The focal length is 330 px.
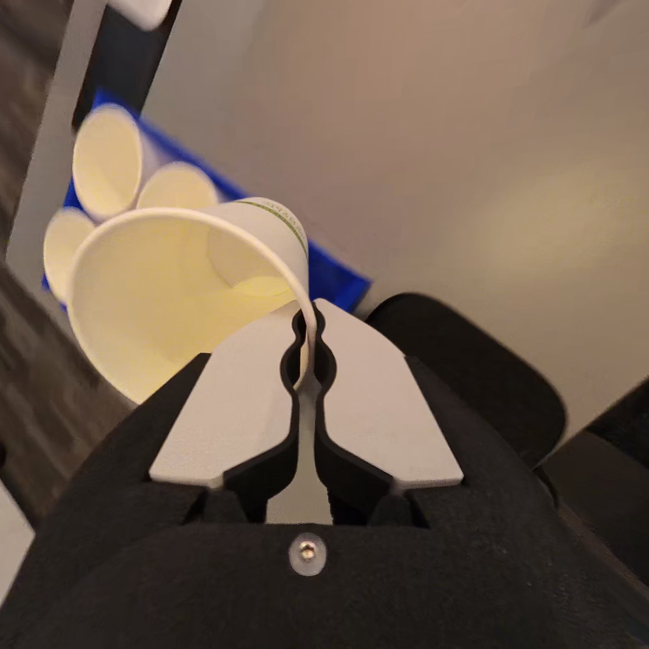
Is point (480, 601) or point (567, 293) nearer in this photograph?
point (480, 601)

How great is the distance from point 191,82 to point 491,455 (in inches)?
18.30

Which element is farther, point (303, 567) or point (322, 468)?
point (322, 468)

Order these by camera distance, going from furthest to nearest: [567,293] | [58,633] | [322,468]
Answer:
[567,293] → [322,468] → [58,633]

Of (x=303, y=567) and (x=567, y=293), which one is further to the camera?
(x=567, y=293)

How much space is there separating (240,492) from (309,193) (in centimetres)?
31.7

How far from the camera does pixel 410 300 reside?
297 millimetres

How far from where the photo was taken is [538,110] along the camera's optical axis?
0.259 metres

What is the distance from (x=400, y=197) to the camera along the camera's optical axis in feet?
0.997

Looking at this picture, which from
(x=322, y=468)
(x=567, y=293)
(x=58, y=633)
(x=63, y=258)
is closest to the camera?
(x=58, y=633)

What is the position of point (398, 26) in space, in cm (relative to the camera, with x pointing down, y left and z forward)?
(-25.8, -6.3, 28.6)

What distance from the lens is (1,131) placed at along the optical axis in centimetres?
167.1

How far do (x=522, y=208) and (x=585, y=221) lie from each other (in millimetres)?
43

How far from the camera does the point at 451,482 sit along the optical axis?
0.214 ft

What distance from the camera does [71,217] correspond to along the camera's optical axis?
12.16 inches

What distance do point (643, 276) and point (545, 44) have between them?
0.188 meters

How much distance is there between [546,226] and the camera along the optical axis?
0.268 m

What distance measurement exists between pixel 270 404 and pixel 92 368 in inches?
77.19

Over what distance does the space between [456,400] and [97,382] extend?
197.5 centimetres

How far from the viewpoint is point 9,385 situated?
1975 mm

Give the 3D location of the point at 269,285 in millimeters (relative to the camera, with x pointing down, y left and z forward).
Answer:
(-21, 30, 177)

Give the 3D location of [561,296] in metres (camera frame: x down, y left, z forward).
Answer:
(-0.022, -0.188, 0.270)

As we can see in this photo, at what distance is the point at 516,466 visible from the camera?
68mm
